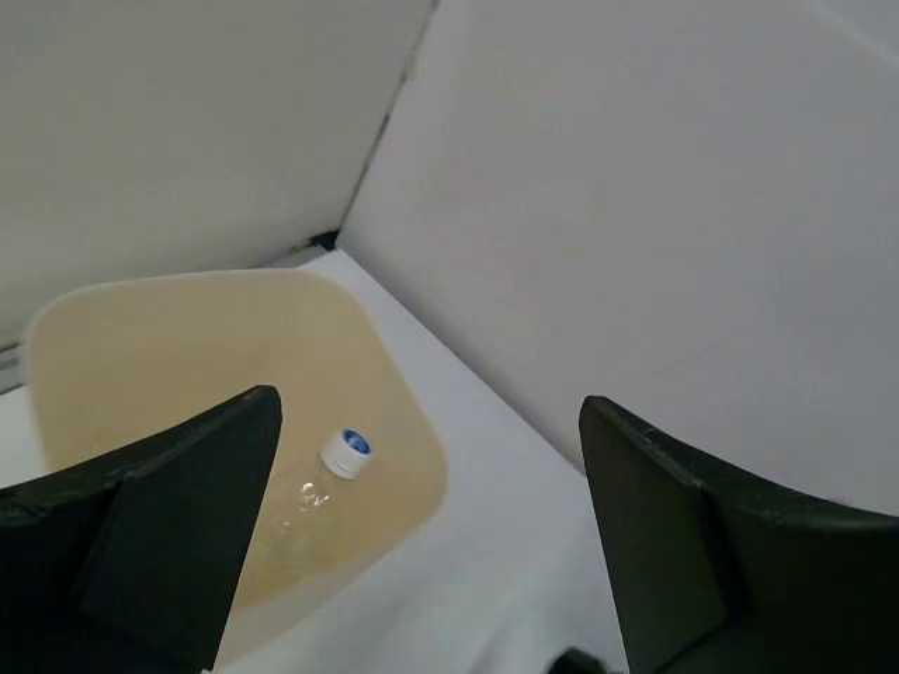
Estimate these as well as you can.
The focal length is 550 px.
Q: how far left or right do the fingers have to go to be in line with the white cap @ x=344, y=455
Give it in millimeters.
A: 73 mm to the left
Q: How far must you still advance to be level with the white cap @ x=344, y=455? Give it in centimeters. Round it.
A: 11 cm
